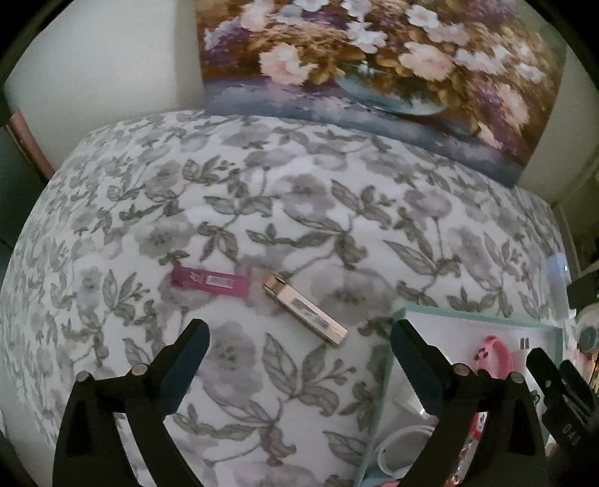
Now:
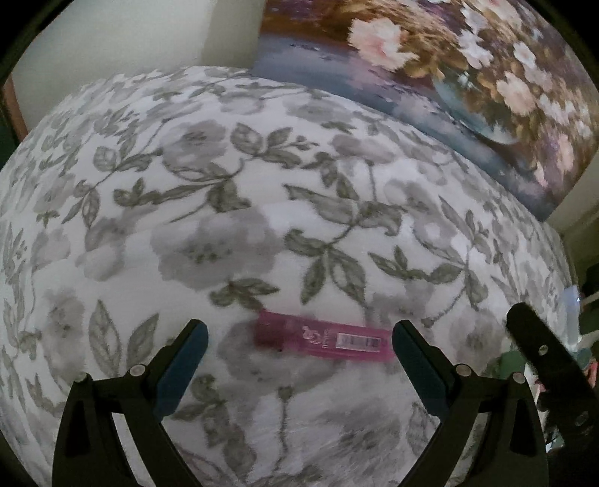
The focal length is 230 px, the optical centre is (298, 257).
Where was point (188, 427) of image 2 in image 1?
[138, 329]
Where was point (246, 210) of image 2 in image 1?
[178, 214]
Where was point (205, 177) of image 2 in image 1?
[164, 199]
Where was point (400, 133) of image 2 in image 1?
[313, 135]
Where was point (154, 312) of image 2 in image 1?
[134, 271]
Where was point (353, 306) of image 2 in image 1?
[228, 262]
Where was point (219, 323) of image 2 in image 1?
[160, 273]
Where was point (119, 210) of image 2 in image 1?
[122, 223]
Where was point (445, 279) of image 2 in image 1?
[312, 243]
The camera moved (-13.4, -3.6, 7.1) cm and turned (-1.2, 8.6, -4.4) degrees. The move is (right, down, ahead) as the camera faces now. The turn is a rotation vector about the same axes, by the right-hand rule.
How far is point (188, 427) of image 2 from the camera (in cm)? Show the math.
Match in image 1: (138, 329)
Lens distortion: too large to triangulate
Depth by eye ≈ 8.8 cm
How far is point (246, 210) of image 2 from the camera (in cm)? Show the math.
Match in image 1: (178, 214)
Lens distortion: too large to triangulate
Depth by eye ≈ 14.6 cm
